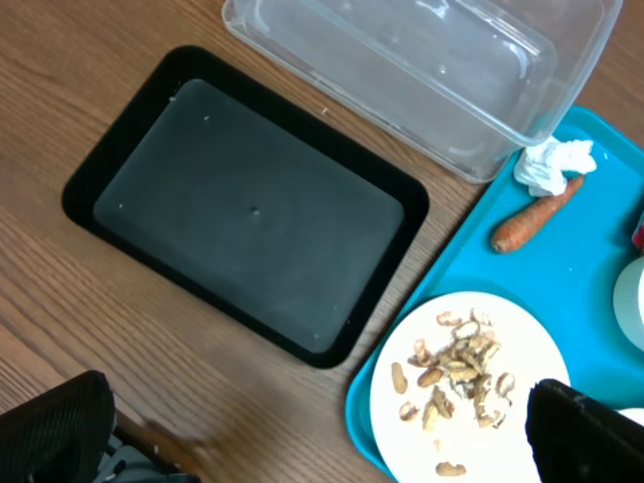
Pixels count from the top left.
How far from the camera would you say the surface at (493,77) is, in meters? Number only.
=> 0.456
Q: distance between the surface at (620,167) and the surface at (381,286), in meters? Number only.
=> 0.295
I'd like the distance from the camera to the surface at (360,57). I need it in meters. Number only.
=> 0.368
Need depth of the surface at (472,329) from the camera. I need it in meters. Number only.
=> 0.400
What's the 3D distance the surface at (493,77) to the surface at (360,57), in meters? Number only.
=> 0.172
How much distance separates the camera from the surface at (600,137), in meters? Number only.
=> 0.455
Say which is nearer to the lens: the surface at (620,167) or the surface at (381,286).
=> surface at (381,286)
